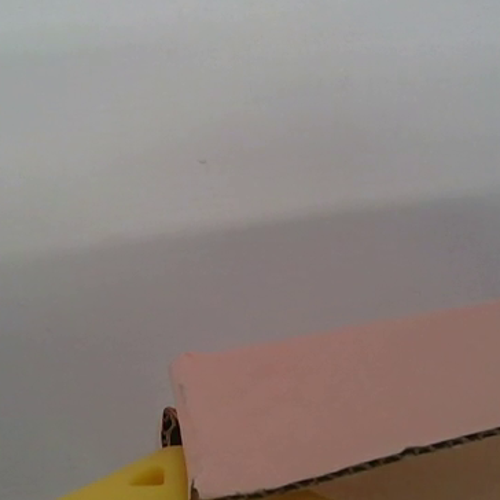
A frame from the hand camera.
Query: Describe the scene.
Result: A pink cardboard piece with a corrugated edge fills the lower right, in front of a plain pale grey surface. Part of a yellow object with a small triangular hole shows at the bottom left. A soft shadow darkens the lower part of the pale surface.
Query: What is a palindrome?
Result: A palindrome is a word or phrase that reads the same forwards and backwards.
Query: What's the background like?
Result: A plain pale grey surface
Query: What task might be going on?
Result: Possibly handling a cardboard box
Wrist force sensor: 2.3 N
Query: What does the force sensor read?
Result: The wrist force sensor reads 2.3 N.
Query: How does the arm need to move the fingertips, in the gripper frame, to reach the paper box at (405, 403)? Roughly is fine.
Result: 1 inch to the right, 1 inch up, 0 inches back
